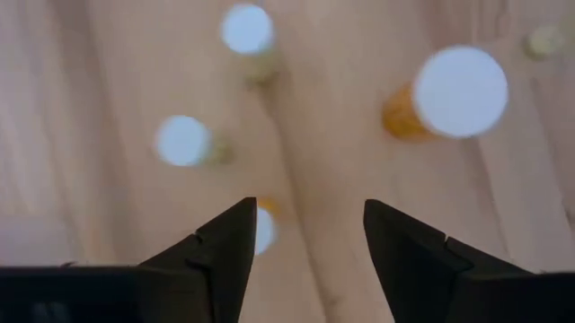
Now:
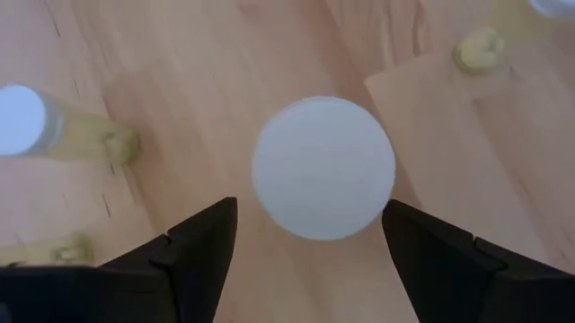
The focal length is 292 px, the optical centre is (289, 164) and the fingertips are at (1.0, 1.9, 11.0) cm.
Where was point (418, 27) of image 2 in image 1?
[500, 15]
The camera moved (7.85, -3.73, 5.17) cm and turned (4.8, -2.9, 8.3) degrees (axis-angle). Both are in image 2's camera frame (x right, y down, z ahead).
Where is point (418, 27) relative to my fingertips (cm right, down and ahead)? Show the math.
In image 1: (500, 15)
Lens distortion: small
With the camera's turn undone = (500, 15) rotated by (-4.8, 2.9, -8.3) degrees = (491, 11)
Parallax in x = 491 - 418 = 73 px
Pixels from centre = 491 - 289 = 202 px
Depth = (focal length * move right - pixels from centre * move ahead) / parallax = (292 * 7.85 - 202 * 5.17) / 73 = (2292.2 - 1044.34) / 73 = 1247.86 / 73 = 17.1 cm
Right of the camera = (x - centre x) * depth / focal length = (418 - 289) * 17.1 / 292 = 7.6 cm
Down from the camera = (y - centre y) * depth / focal length = (27 - 164) * 17.1 / 292 = -8.0 cm
Offset = (right, down, depth) - fingertips = (7.6, -8.0, 17.1) - (1.0, 1.9, 11.0) = (6.6, -9.9, 6.1) cm
Is that point where the fingertips would close? no
